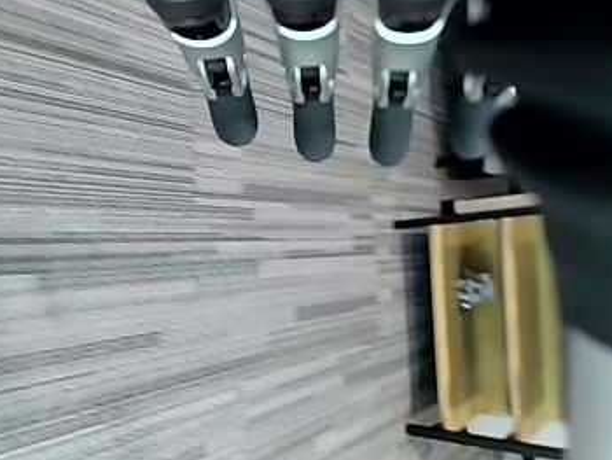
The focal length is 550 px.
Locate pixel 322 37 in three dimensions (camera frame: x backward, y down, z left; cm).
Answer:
(-13.6, -4.7, -0.4)

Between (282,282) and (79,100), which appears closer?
(79,100)

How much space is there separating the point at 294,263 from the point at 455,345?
54.0cm

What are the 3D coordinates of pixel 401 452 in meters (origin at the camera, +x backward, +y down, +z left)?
(-1.309, 0.544, -0.233)

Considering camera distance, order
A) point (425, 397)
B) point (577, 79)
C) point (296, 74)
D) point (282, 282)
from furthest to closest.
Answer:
point (425, 397)
point (282, 282)
point (296, 74)
point (577, 79)

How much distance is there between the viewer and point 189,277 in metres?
0.880

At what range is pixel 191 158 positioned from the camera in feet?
2.932

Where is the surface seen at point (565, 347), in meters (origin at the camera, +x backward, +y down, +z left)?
(-0.079, 0.018, -0.040)

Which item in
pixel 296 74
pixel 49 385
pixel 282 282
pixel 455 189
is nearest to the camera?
pixel 296 74

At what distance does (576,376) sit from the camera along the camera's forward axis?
7.7 centimetres

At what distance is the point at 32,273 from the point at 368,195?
74.1 cm

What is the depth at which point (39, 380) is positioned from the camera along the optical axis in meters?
0.707

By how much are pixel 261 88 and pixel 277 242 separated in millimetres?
280

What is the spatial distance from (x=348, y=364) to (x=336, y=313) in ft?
0.389

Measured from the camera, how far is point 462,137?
0.450 feet

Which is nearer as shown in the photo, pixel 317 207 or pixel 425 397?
pixel 317 207

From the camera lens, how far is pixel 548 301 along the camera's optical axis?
4.333 ft

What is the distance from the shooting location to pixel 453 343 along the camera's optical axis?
1340 mm

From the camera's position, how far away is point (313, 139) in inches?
6.64

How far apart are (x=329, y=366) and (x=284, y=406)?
0.146m

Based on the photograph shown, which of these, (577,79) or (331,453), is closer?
(577,79)

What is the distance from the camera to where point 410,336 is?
138.5cm

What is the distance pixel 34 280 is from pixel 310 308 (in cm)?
50.8
